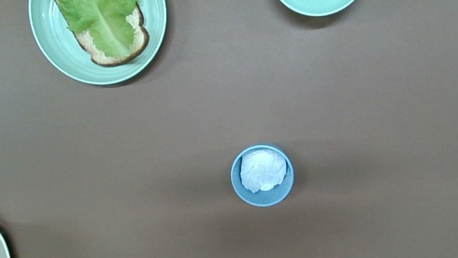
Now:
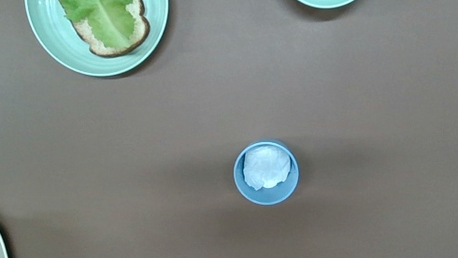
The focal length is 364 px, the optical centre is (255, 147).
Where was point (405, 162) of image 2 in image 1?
[398, 164]
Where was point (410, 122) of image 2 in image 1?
[403, 125]
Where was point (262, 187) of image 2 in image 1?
[259, 190]
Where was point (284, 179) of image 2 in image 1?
[280, 181]
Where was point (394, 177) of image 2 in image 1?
[389, 178]
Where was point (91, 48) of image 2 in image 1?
[92, 57]
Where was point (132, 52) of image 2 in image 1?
[132, 61]
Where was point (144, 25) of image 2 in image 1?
[143, 35]
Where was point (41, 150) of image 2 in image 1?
[44, 158]
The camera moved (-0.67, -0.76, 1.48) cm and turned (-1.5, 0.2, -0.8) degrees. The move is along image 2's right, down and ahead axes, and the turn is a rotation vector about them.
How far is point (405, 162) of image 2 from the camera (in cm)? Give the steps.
Same point in image 1: (398, 164)
Lens distortion: small
Corrected for the turn = (398, 164) rotated by (1.5, -0.2, 0.8) degrees = (396, 156)
Shift in x = 396 - 405 = -9 px, too small to triangulate
Depth: about 53.4 cm
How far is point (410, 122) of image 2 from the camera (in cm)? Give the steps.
Same point in image 1: (403, 125)
Lens distortion: small
Corrected for the turn = (403, 125) rotated by (1.5, -0.2, 0.8) degrees = (402, 118)
Shift in x = 402 - 410 = -8 px, too small to triangulate
Depth: about 52.4 cm
